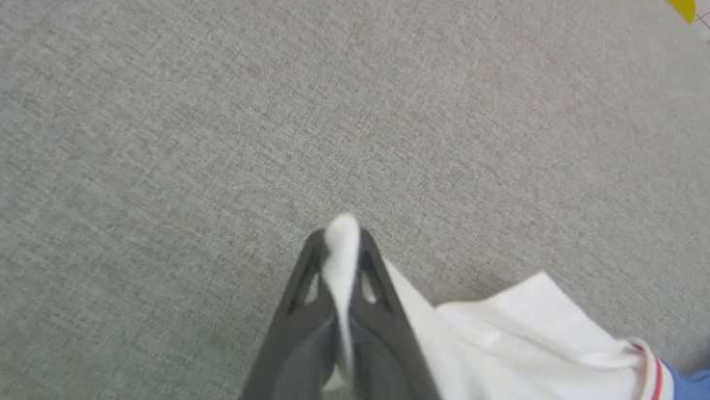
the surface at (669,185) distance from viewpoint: 24 cm
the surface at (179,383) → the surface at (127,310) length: 2 cm
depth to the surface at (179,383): 11 cm
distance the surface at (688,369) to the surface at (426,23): 18 cm
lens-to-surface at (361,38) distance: 17 cm
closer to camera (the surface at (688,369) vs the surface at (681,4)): the surface at (688,369)
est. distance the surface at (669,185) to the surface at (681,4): 78 cm
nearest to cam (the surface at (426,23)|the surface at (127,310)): the surface at (127,310)
